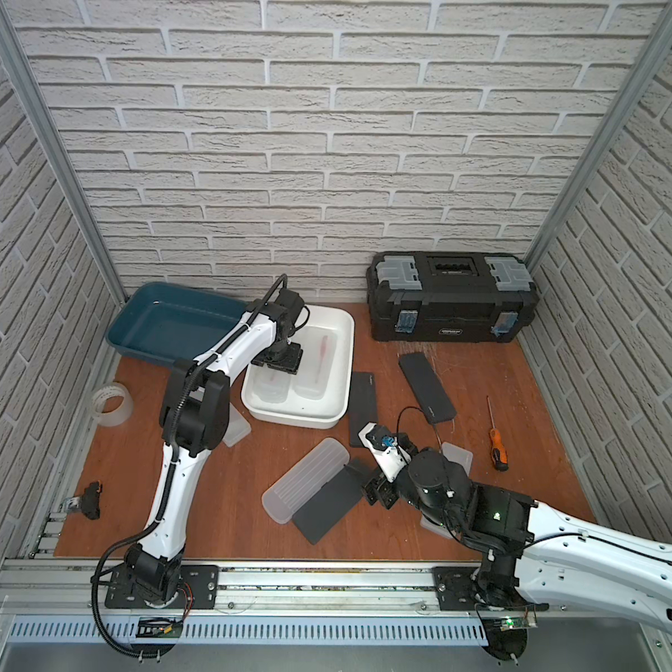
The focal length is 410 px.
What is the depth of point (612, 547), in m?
0.488
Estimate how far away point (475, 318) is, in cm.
104.2
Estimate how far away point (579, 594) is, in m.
0.575
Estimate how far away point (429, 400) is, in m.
1.012
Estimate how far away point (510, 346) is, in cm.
113.1
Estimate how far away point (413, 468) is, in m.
0.575
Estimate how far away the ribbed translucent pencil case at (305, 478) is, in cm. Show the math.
Real span: about 22.0 cm
Edges: (269, 514), (341, 442)
Apparent span = sqrt((341 - 269)^2 + (514 - 442)^2) = 102 px
Depth = focal length * real span / apparent span = 410 * 22.0 / 102 = 88.4 cm
